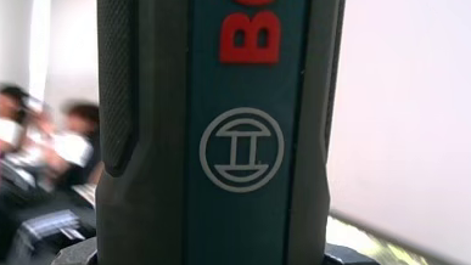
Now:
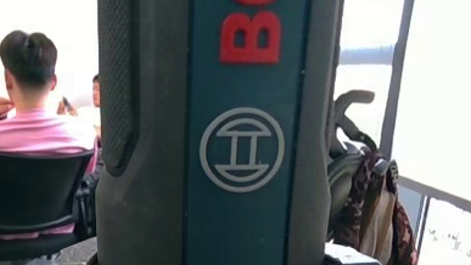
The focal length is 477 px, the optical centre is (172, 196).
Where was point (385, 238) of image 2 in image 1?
hidden
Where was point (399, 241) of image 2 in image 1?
hidden
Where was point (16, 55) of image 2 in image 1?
out of view
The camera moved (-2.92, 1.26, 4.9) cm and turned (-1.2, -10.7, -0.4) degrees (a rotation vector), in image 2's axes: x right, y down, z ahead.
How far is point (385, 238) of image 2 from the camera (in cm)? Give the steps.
Same point in image 1: hidden, so can't triangulate
Depth ≈ 104.8 cm
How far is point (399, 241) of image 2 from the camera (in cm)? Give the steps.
Same point in image 1: hidden, so can't triangulate
Depth ≈ 105.6 cm
